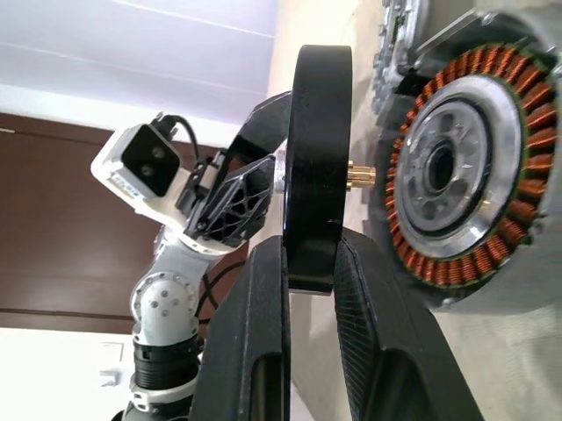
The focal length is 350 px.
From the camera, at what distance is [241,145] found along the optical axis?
10.04 inches

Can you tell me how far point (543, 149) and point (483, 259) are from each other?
34mm

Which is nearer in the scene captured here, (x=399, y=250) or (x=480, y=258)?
(x=480, y=258)

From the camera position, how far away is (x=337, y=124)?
0.089 meters

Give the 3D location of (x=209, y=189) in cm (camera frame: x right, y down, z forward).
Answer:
(-4.7, -1.6, 24.0)

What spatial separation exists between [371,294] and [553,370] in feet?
0.258

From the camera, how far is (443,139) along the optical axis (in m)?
0.125

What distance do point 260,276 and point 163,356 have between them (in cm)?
25.9

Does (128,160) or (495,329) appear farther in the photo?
(128,160)

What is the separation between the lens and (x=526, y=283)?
0.309 feet

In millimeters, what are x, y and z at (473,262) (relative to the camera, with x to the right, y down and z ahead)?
(60, 16, 104)

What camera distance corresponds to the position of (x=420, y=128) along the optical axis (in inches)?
5.62

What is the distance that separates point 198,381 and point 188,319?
260 mm

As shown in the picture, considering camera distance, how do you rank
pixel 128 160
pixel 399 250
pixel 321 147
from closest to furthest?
1. pixel 321 147
2. pixel 399 250
3. pixel 128 160

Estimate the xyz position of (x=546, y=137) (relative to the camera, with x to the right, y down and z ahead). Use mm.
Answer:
(71, -19, 88)

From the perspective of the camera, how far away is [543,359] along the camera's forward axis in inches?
4.09

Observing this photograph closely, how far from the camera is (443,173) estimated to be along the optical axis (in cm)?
13.2

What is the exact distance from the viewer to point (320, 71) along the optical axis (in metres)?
0.095

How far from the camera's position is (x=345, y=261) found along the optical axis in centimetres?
8.3

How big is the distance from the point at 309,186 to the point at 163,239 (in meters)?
0.212

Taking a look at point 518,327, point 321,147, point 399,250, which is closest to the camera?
point 321,147

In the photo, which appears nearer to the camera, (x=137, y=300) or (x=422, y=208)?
(x=422, y=208)

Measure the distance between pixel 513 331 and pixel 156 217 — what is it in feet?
0.668
